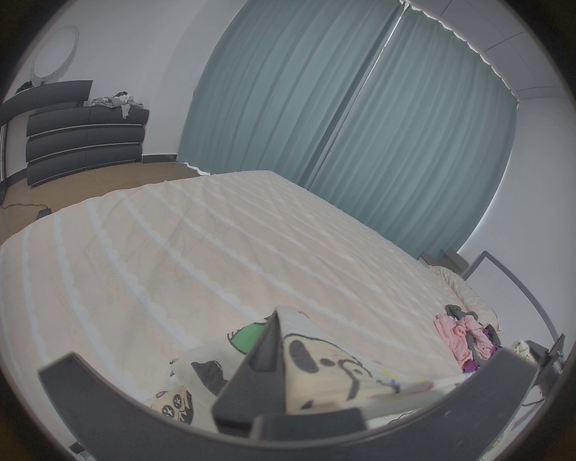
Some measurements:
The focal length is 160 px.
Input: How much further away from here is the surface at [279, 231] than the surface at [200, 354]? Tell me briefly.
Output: Roughly 284 mm.
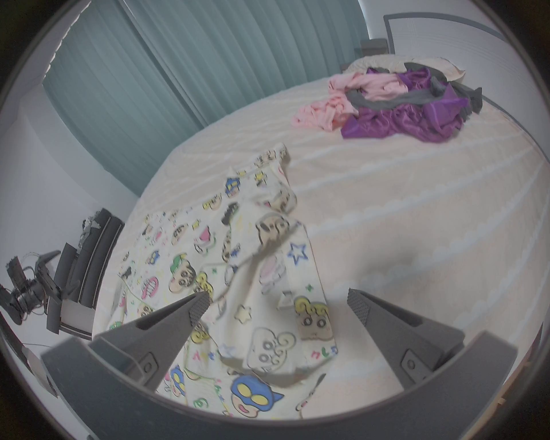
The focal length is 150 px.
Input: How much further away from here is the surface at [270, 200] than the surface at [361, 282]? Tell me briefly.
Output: Roughly 61 mm.
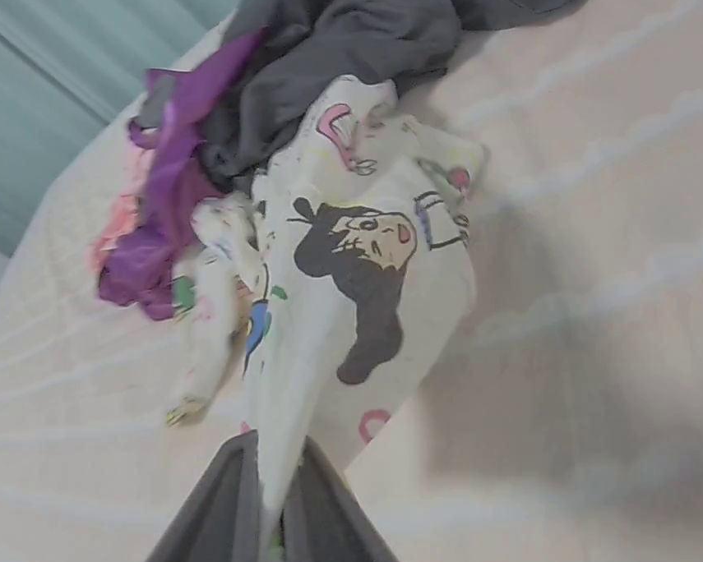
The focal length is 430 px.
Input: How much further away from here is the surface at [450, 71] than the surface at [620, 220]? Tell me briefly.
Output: Roughly 120 mm.
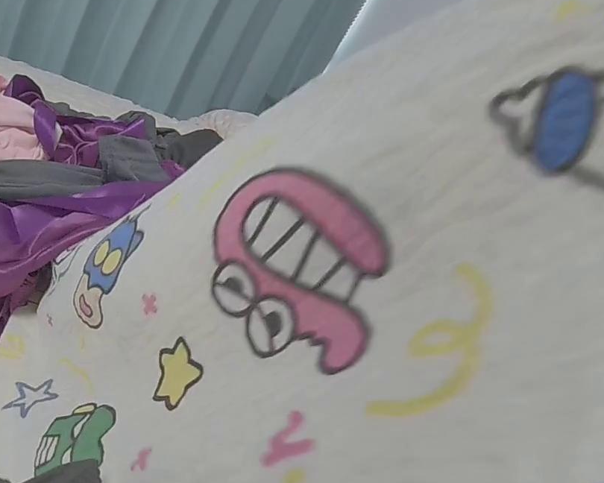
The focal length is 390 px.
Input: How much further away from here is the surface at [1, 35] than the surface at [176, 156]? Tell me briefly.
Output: Roughly 651 mm.
